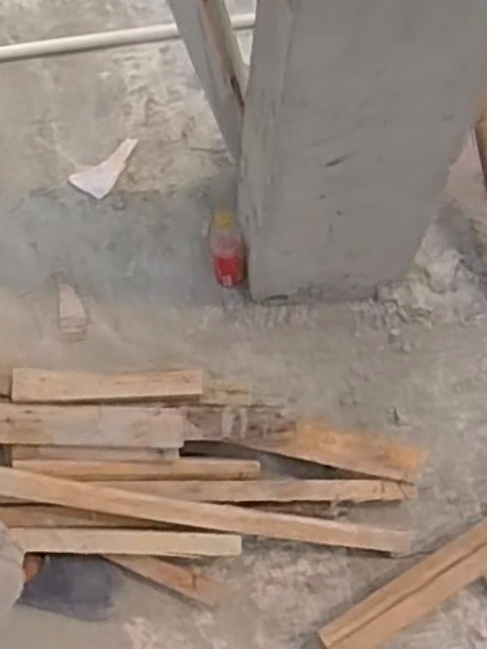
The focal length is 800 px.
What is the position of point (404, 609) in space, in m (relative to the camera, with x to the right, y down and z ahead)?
(0.254, 0.451, 1.226)

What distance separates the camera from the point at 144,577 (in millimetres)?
1253

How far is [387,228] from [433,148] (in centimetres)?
20.3

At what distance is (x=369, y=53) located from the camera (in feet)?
3.405

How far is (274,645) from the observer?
126.4 cm

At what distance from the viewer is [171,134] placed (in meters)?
1.753

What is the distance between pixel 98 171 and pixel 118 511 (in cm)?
76.1

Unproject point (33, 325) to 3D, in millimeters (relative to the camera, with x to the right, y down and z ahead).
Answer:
(-402, 6, 1515)

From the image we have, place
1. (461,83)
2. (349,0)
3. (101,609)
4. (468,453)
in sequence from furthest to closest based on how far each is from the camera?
(468,453) > (101,609) > (461,83) > (349,0)

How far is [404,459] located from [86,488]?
52.5 centimetres

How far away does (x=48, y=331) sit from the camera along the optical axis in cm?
151.4

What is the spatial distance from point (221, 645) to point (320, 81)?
0.863 meters

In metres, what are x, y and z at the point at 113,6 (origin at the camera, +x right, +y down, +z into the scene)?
(-0.294, -0.703, 1.861)

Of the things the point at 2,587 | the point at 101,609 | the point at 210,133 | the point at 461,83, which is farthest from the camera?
the point at 210,133

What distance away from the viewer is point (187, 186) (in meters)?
1.694

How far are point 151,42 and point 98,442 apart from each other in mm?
1004

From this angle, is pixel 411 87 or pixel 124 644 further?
pixel 124 644

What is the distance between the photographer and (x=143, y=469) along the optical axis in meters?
1.269

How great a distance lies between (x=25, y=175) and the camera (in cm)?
166.9

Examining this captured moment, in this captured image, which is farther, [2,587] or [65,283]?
[65,283]

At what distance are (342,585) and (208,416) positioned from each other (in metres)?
0.380

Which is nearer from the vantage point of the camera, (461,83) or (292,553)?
(461,83)

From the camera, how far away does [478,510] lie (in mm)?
1390
